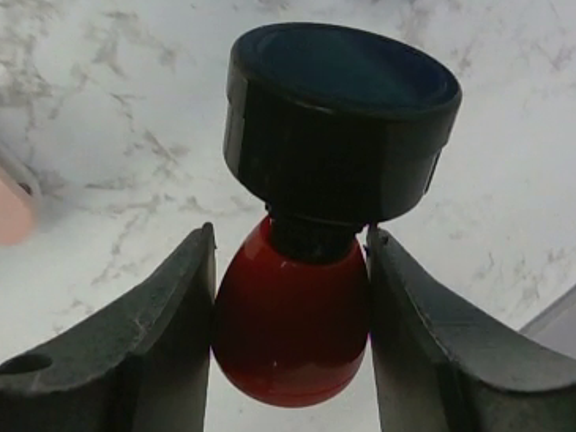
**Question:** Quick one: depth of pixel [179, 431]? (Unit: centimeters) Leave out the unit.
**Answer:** 9.7

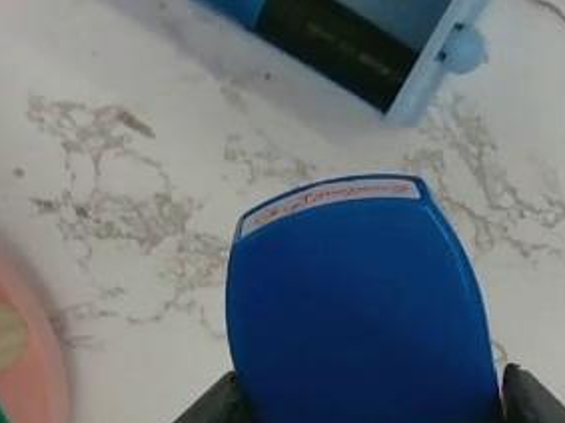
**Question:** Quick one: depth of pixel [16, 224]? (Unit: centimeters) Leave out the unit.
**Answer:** 38.7

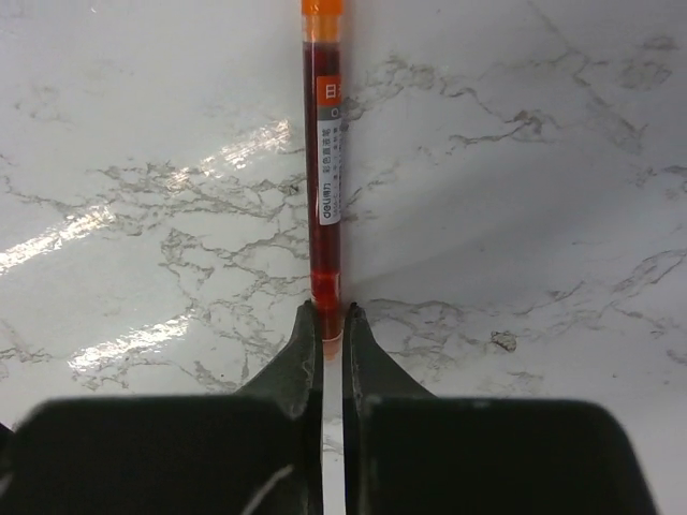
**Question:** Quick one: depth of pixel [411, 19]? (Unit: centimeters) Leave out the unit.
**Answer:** 10.1

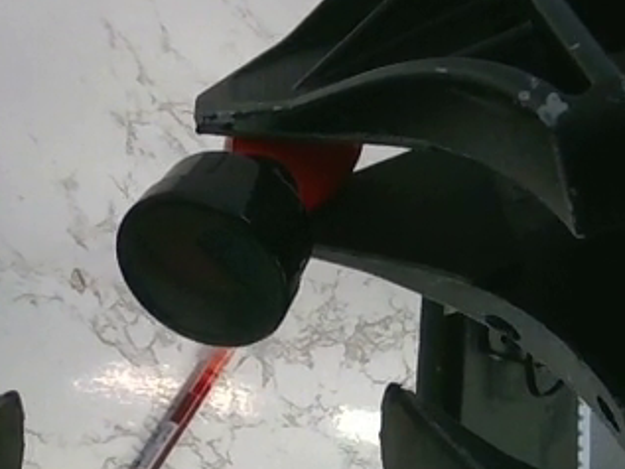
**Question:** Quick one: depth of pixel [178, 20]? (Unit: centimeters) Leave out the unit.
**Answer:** 45.1

